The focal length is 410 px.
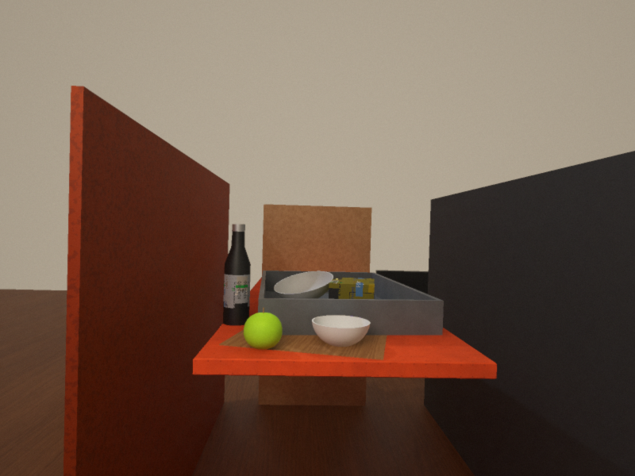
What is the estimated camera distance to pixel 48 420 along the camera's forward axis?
71.42 inches

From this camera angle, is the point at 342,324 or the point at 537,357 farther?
the point at 537,357

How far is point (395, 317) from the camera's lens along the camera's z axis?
2.879 ft

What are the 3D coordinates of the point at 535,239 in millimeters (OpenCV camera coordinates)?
(614, 6, 1151)

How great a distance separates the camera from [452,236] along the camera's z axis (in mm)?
1781

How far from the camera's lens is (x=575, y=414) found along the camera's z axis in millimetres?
967

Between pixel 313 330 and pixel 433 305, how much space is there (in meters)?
0.268

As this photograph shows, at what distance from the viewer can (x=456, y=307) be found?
171.3 cm

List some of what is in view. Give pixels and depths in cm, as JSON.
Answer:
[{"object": "bottle", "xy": [236, 280], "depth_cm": 92.4}, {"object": "bowl", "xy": [304, 285], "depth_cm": 122.7}]

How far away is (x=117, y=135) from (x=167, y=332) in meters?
0.566

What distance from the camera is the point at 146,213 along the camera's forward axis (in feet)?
3.103

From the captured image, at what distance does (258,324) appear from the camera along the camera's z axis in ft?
2.362

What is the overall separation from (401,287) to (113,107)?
819 mm

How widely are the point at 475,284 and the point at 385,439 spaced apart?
0.775 metres

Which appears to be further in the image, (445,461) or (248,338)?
(445,461)

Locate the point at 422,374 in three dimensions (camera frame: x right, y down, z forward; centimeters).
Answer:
(18.1, 23.5, 70.3)

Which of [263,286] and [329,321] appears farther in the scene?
[263,286]

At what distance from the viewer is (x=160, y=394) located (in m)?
1.083
